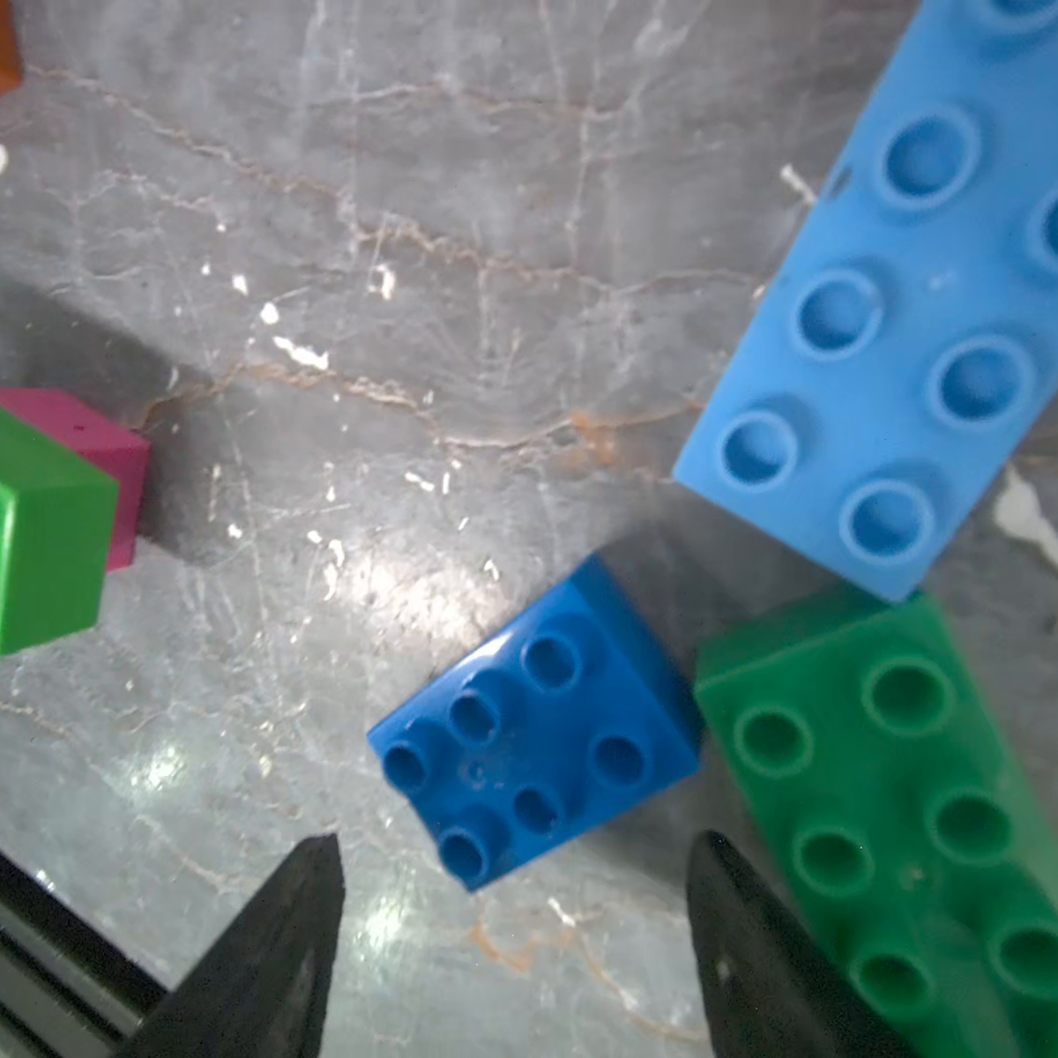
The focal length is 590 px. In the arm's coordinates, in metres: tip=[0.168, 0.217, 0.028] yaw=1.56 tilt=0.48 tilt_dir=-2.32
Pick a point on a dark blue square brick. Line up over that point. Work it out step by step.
Dark blue square brick: pixel (539, 723)
Spot straight below the gripper: (520, 856)
Gap right in the image ≈ 0.003 m
Gap up in the image ≈ 0.022 m
Image right, in the arm's axes = (cos(yaw), sin(yaw)) = (cos(1.56), sin(1.56)) = (0.011, 1.000)
Image up, in the arm's axes = (-sin(yaw), cos(yaw)) = (-1.000, 0.011)
Move = gap right × image right + gap up × image up = 0.003 × (0.011, 1.000) + 0.022 × (-1.000, 0.011) = (-0.022, 0.003) m
Target = tip + move = (0.168, 0.217) + (-0.022, 0.003) = (0.146, 0.220) m
Length of the move = √((-0.022)² + 0.003²) = 0.022 m
Lined up to begin with (within 0.02 m)? 0.022 ≥ 0.02, so no
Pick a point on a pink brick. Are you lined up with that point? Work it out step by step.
Pink brick: pixel (95, 448)
Spot straight below the gripper: (520, 856)
Gap right in the image ≈ -0.099 m
Gap up in the image ≈ 0.061 m
Image right, in the arm's axes = (cos(yaw), sin(yaw)) = (cos(1.56), sin(1.56)) = (0.011, 1.000)
Image up, in the arm's axes = (-sin(yaw), cos(yaw)) = (-1.000, 0.011)
Move = gap right × image right + gap up × image up = -0.099 × (0.011, 1.000) + 0.061 × (-1.000, 0.011) = (-0.062, -0.098) m
Target = tip + move = (0.168, 0.217) + (-0.062, -0.098) = (0.106, 0.119) m
Length of the move = √((-0.062)² + (-0.098)²) = 0.116 m
Lined up (within 0.02 m)? 0.116 ≥ 0.02, so no
